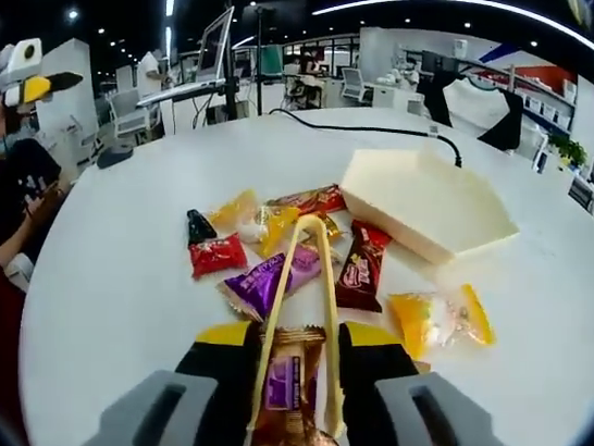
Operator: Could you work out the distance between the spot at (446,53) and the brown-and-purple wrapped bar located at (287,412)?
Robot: Best guess: 5.722 m.
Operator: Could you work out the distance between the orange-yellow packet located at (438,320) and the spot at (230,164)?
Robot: Best guess: 0.316 m.
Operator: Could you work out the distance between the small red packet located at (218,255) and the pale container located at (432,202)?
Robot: Best guess: 0.233 m.
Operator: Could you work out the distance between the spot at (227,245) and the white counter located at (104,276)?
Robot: Best guess: 0.125 m.
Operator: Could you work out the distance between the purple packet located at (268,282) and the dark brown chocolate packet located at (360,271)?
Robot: Best guess: 0.062 m.
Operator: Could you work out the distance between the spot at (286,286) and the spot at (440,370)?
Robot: Best guess: 0.116 m.
